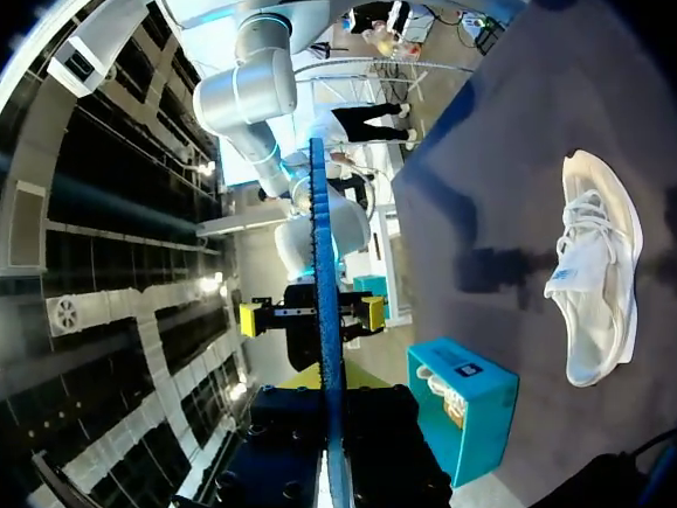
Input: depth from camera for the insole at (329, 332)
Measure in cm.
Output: 9.0
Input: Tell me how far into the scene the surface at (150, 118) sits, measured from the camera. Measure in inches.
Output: 155.2
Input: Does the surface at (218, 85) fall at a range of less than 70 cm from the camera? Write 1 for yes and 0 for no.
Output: 1
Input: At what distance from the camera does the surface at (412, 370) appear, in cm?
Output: 70.5
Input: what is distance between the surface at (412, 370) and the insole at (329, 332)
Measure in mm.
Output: 744
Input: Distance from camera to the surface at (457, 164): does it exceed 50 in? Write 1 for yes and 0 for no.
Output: 0
